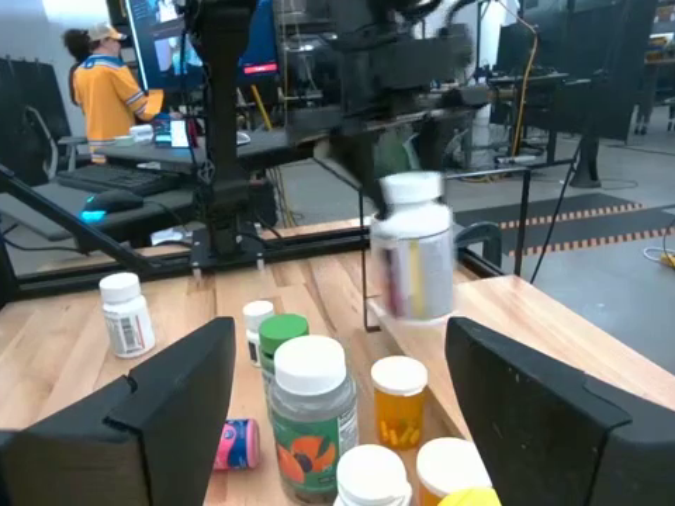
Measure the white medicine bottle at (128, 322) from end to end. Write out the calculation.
Actual span ≈ 9.9 cm
Edges: (116, 275), (137, 355)
Span in the image = √((137 − 116)² + (355 − 275)²) = 83 px
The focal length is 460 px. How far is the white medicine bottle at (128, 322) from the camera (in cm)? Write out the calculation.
Depth = focal length × actual span / span in the image = 460 × 9.9 / 83 = 54.9 cm
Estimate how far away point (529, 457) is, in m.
0.075
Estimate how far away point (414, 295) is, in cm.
39.4
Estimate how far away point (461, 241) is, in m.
0.736
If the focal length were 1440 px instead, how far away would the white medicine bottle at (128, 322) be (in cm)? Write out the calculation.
Depth = focal length × actual span / span in the image = 1440 × 9.9 / 83 = 171.8 cm
